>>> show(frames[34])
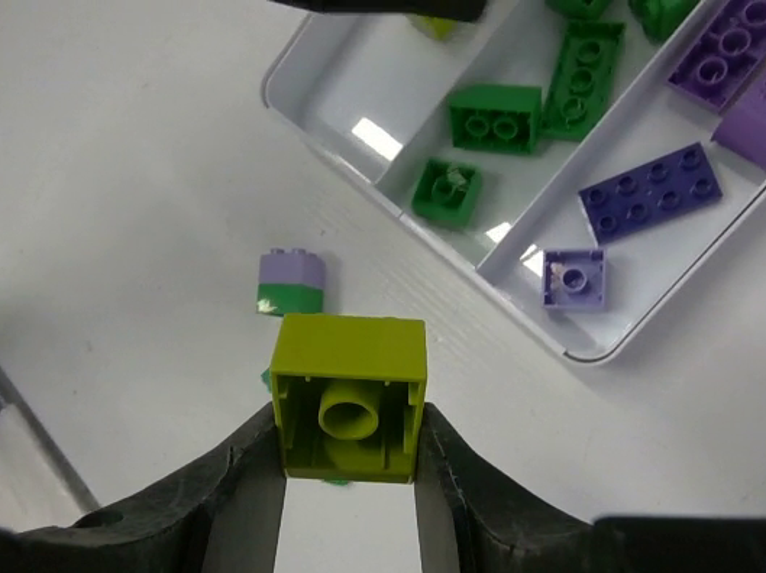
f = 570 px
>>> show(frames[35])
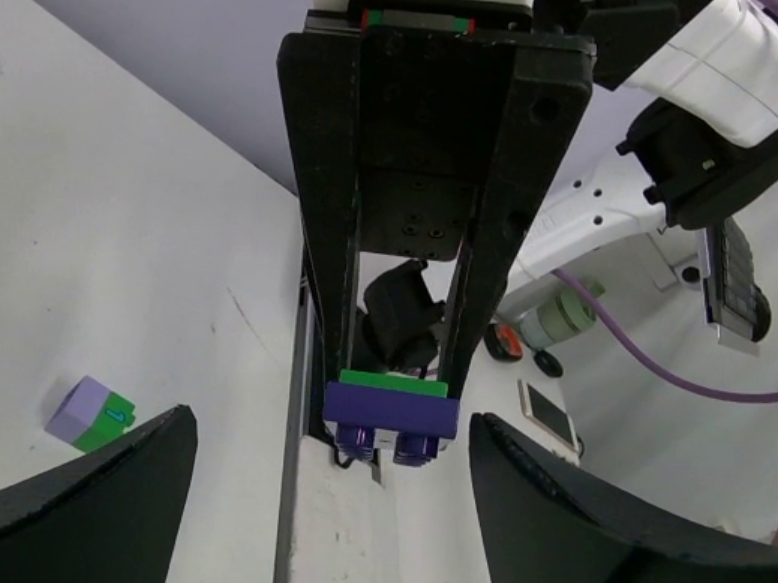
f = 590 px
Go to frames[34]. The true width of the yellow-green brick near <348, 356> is three centimetres.
